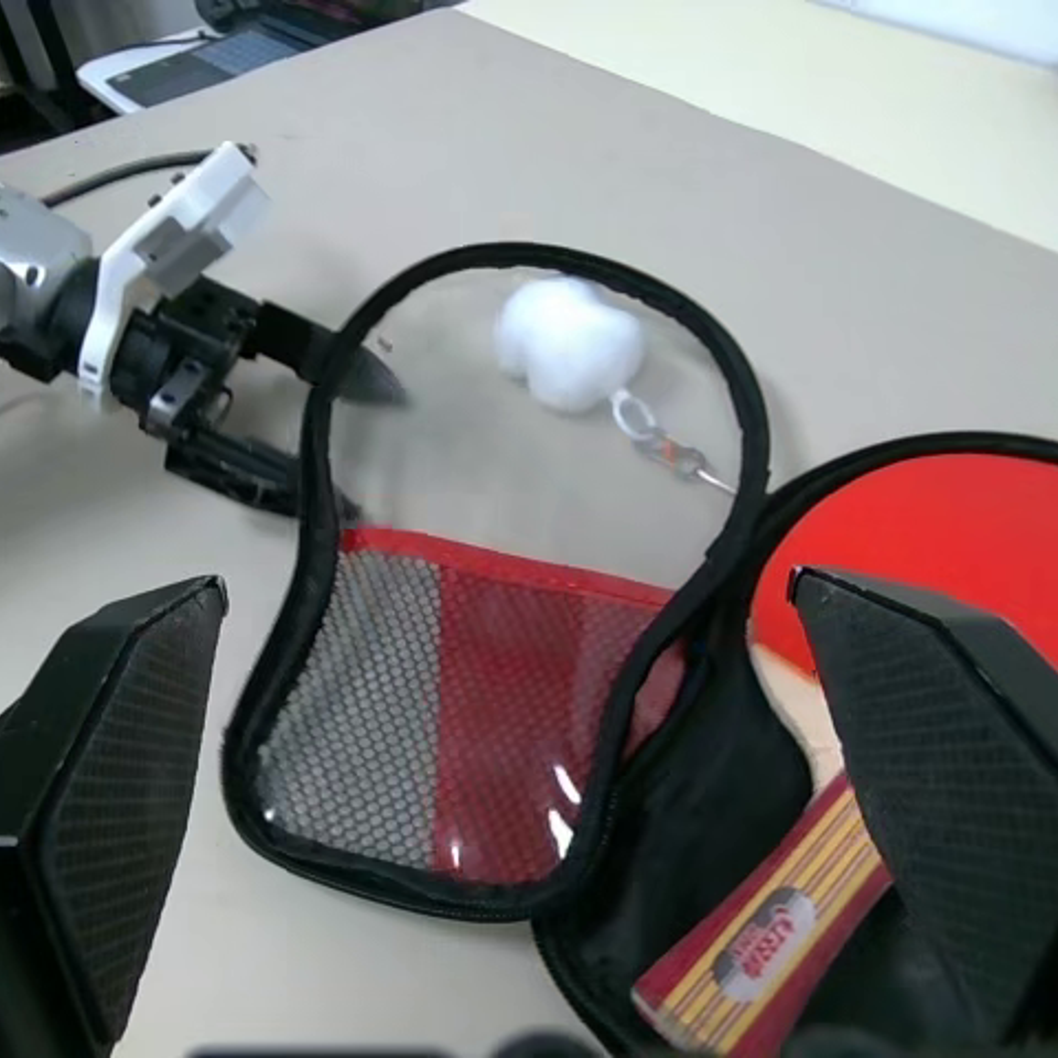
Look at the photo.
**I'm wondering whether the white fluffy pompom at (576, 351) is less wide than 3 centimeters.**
No.

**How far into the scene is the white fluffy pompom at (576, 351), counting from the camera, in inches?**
The depth is 15.2 inches.

